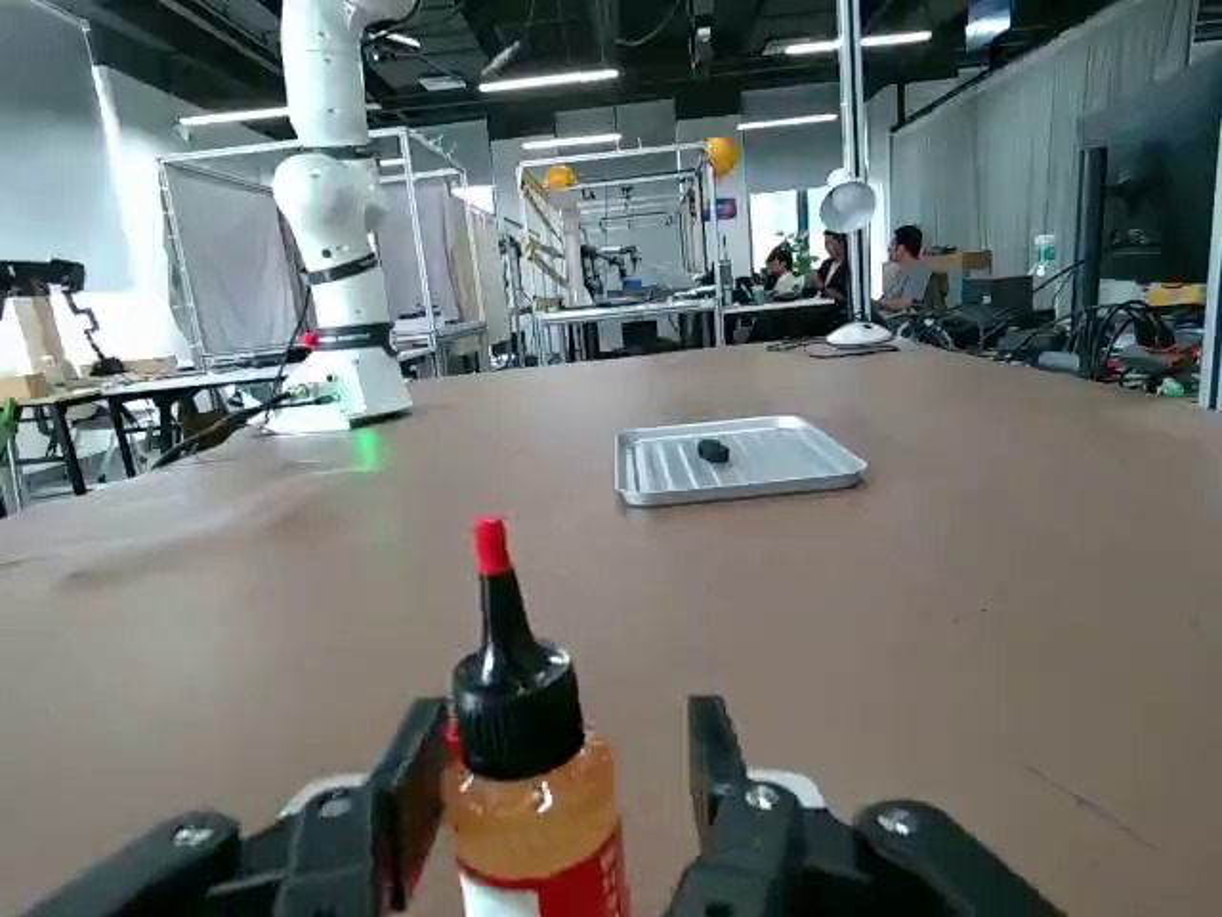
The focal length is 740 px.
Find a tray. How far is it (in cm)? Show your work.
Pixel: (739, 461)
Edge pixels: (616, 470), (848, 449)
Size in pixels = sqrt((848 - 616)^2 + (470 - 449)^2) = 233 px
Real size ≈ 20.1 cm
Distance = focal length * real size / size in pixels = 740 * 20.1 / 233 = 63.8 cm
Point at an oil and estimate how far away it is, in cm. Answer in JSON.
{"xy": [531, 767], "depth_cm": 12.2}
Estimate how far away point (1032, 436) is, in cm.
66.5
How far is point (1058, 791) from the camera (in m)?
0.229
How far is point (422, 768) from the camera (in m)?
0.129
